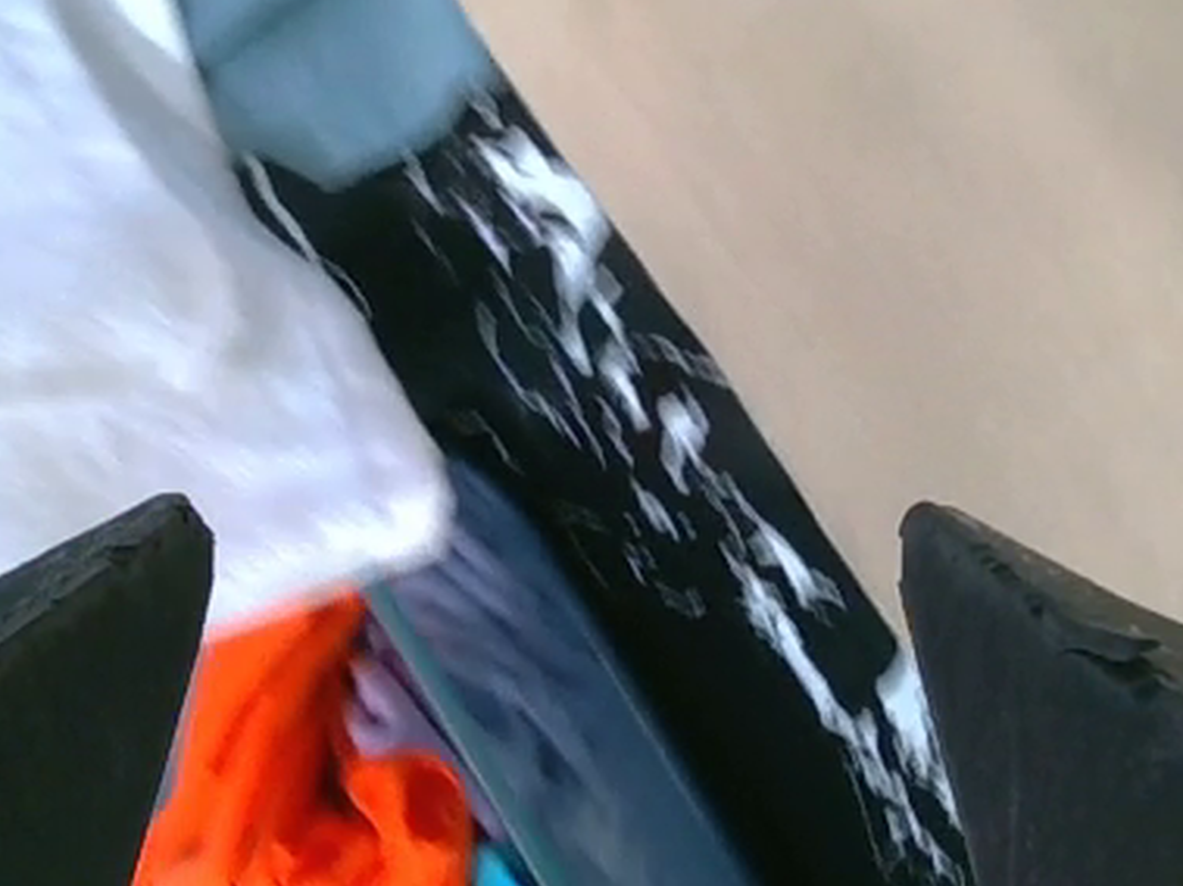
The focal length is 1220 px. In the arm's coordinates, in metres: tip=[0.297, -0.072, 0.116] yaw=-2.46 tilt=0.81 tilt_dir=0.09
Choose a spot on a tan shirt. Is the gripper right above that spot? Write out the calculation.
Tan shirt: at (1065, 82)
Where the gripper would land: (953, 285)
Offset right in the image ~ 0.013 m
Offset up in the image ~ 0.040 m
Image right, in the arm's axes = (cos(yaw), sin(yaw)) = (cos(-2.46), sin(-2.46)) = (-0.777, -0.630)
Image up, in the arm's axes = (-sin(yaw), cos(yaw)) = (0.630, -0.777)
Move = offset right * image right + offset up * image up = 0.013 * (-0.777, -0.630) + 0.040 * (0.630, -0.777) = (0.015, -0.039) m
Target = tip + move = (0.297, -0.072) + (0.015, -0.039) = (0.312, -0.111) m
Distance to move = sqrt(0.015**2 + (-0.039)**2) = 0.042 m
Lined up (within 0.02 m)? 0.042 >= 0.02, so no
